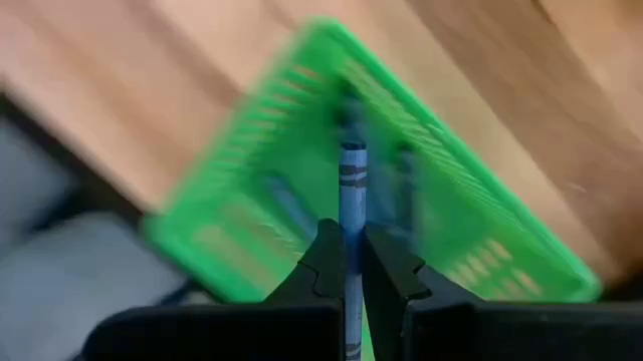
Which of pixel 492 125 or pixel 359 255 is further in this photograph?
pixel 492 125

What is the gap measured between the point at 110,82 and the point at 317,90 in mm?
115

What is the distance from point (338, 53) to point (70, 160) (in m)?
0.170

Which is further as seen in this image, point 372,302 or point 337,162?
point 337,162

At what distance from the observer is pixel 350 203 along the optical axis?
9.5cm

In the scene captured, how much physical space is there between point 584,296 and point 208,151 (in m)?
0.192

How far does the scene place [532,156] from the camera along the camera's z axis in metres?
0.174

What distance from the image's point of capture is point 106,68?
175 millimetres

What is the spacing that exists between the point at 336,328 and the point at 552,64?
18.0 centimetres

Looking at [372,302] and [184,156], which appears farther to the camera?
[184,156]

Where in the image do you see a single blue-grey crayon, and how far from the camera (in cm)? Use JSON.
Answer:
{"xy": [352, 186], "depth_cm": 9.3}

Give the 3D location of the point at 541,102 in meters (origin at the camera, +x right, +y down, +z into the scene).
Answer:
(0.109, -0.040, 0.164)

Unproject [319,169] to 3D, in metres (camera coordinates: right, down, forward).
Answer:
(-0.004, -0.006, 0.184)

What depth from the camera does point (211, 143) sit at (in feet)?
0.606

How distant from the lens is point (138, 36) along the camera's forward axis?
6.63 inches

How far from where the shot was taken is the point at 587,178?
0.575 feet

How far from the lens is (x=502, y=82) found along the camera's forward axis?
0.163 meters

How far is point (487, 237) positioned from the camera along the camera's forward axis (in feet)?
0.611
